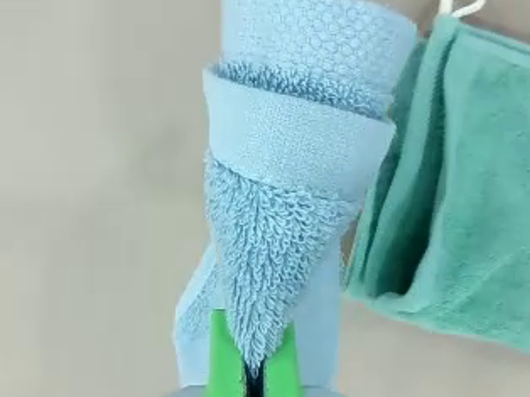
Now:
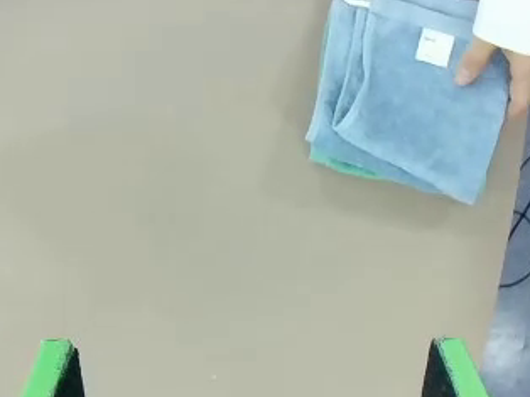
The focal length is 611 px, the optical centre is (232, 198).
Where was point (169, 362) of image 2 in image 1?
out of view
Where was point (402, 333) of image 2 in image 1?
out of view
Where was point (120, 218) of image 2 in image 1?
[63, 339]
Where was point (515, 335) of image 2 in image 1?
out of view
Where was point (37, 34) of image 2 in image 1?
out of view
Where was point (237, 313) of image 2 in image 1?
out of view
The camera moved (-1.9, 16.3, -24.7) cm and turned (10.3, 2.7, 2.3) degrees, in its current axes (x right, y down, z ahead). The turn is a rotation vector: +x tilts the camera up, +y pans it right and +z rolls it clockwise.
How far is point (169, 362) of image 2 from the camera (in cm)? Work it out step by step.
Match in image 1: out of view, so can't triangulate
Estimated depth ≈ 64.0 cm
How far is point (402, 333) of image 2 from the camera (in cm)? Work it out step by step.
Match in image 1: out of view, so can't triangulate
Estimated depth ≈ 59.9 cm
